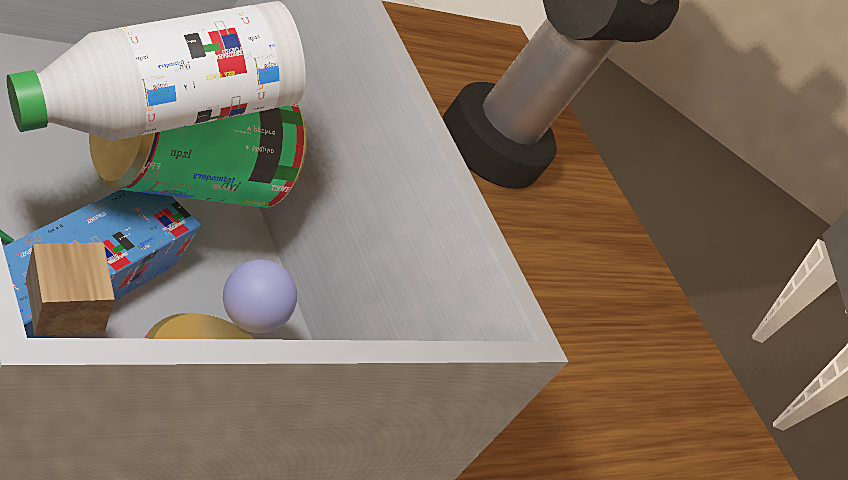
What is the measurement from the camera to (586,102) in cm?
311.6

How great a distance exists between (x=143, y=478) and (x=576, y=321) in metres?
0.475

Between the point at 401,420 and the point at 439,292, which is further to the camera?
the point at 439,292

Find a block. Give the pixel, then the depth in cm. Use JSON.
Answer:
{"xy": [69, 288], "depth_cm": 68.8}

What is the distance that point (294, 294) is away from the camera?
783 millimetres

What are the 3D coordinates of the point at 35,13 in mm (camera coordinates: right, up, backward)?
(-256, 149, -897)

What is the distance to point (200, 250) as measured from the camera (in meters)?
0.862

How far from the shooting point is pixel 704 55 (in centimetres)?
324.5

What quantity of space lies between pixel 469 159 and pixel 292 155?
0.295 metres

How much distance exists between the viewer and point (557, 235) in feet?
3.596

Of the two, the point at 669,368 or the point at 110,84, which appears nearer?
the point at 110,84

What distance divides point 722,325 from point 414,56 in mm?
1769

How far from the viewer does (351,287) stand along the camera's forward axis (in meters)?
0.832

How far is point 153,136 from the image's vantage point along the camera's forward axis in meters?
0.752

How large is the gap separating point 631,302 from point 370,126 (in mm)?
350

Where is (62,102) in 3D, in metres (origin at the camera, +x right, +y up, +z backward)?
(-0.184, 0.070, -0.693)

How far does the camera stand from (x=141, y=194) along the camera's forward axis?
2.651 feet

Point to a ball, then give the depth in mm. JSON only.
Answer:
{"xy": [260, 296], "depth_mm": 768}

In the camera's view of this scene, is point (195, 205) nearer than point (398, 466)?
No
